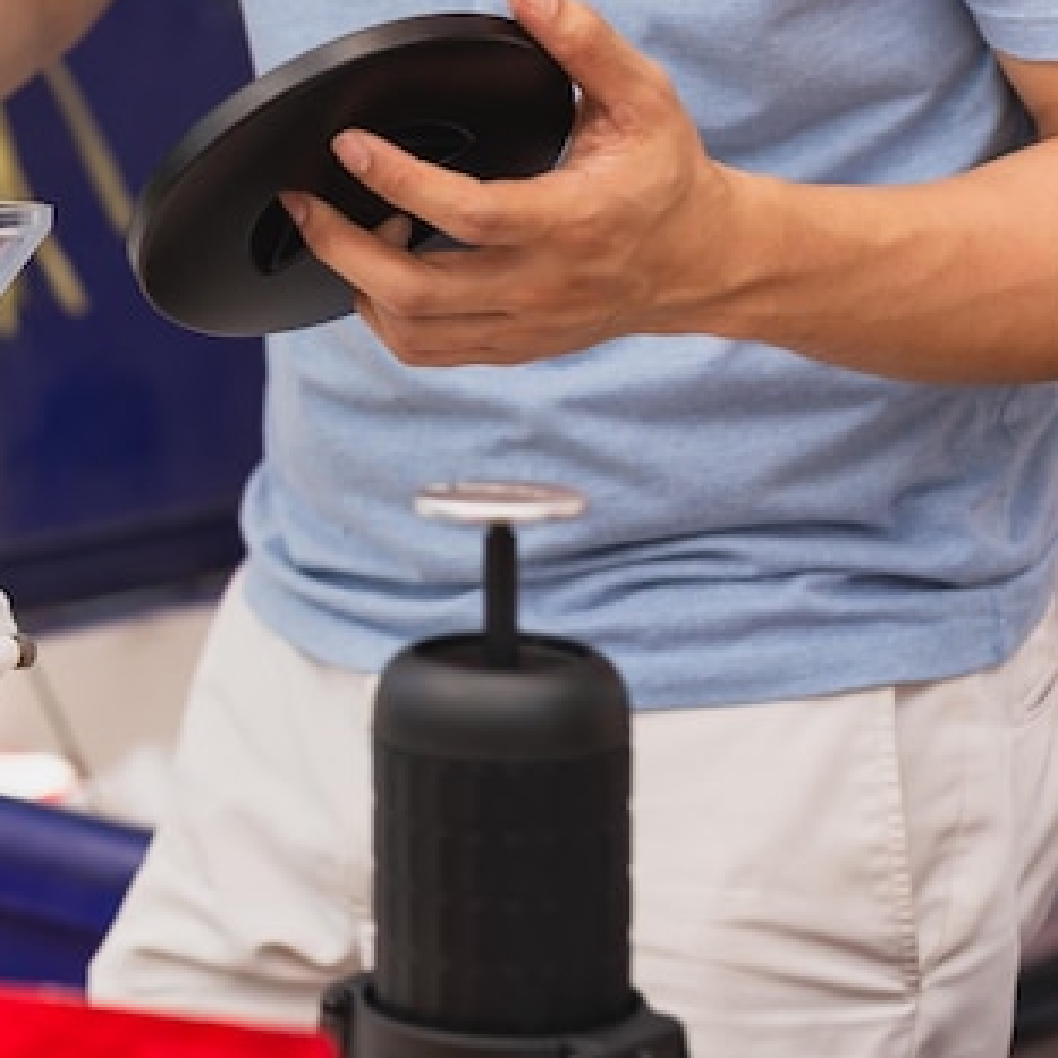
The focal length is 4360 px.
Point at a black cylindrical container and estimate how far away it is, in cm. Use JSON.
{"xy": [501, 838], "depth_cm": 146.8}
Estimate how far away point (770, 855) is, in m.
2.143
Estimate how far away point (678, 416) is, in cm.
214.1
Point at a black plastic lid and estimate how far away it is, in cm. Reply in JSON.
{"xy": [287, 147], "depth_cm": 171.3}
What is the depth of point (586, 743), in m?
1.472
